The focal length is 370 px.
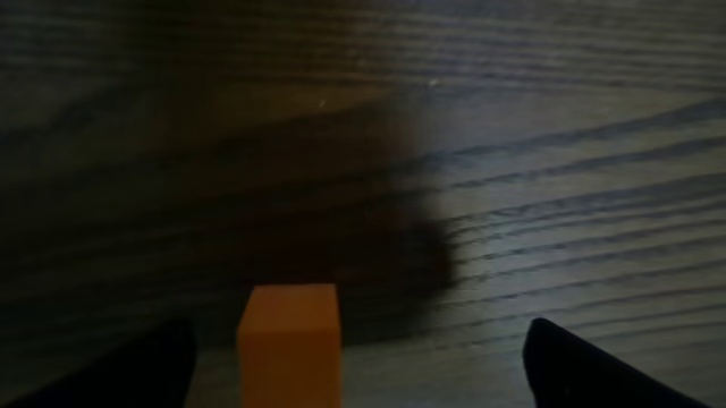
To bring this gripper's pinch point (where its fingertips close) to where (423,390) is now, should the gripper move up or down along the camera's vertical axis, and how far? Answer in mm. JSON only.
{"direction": "down", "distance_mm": 29}

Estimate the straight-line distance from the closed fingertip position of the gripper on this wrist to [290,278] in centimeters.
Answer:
3.0

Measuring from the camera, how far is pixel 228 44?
0.328 ft

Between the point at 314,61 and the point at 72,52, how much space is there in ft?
0.210

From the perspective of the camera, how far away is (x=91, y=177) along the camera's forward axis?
0.103 meters

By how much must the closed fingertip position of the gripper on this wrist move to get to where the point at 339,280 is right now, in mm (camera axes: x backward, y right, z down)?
(-19, -5, -12)

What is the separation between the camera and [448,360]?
4.96 inches

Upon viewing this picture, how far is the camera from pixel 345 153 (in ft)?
0.357

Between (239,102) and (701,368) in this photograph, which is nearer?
(239,102)

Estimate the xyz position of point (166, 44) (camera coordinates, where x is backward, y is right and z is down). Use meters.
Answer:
(-0.098, -0.051, -0.043)

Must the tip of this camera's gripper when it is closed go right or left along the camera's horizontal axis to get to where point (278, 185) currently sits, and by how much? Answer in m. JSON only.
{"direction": "left", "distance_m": 0.023}

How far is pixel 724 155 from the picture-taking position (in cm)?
12.1

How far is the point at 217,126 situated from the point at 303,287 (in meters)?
0.052

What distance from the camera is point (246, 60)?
10.1 cm

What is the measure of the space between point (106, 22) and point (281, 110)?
5.0 centimetres

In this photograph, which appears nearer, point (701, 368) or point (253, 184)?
point (253, 184)

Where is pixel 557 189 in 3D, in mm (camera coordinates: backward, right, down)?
(-118, 65, -5)

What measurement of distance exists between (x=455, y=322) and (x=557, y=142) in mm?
67

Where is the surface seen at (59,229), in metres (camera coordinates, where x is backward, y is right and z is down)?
(-0.105, -0.086, 0.007)

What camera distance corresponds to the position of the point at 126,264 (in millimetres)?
109

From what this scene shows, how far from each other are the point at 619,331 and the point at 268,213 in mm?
130

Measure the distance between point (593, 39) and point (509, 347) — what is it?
0.337ft

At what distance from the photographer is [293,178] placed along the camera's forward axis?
10.9 centimetres

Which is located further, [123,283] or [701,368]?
[701,368]

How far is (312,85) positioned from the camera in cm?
10.4
